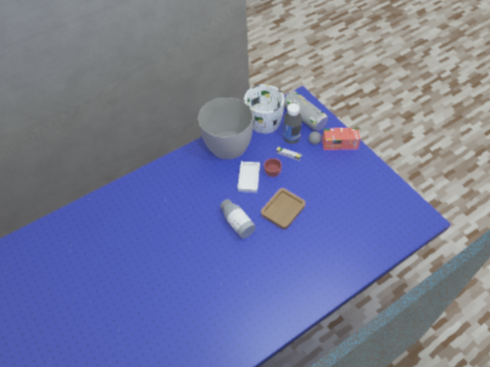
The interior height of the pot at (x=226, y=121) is 109 millimeters.
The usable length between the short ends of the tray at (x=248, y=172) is 80 millimeters.
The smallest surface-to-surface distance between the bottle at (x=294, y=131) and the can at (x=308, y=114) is 30 millimeters.
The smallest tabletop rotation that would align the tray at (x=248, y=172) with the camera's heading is 9 degrees.
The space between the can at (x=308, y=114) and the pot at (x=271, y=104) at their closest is 22 millimeters.
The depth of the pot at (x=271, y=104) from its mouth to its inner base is 84 millimeters.
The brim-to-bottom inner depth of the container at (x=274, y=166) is 21 millimeters.
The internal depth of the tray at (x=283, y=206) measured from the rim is 8 millimeters.
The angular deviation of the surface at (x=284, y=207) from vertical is 90 degrees.
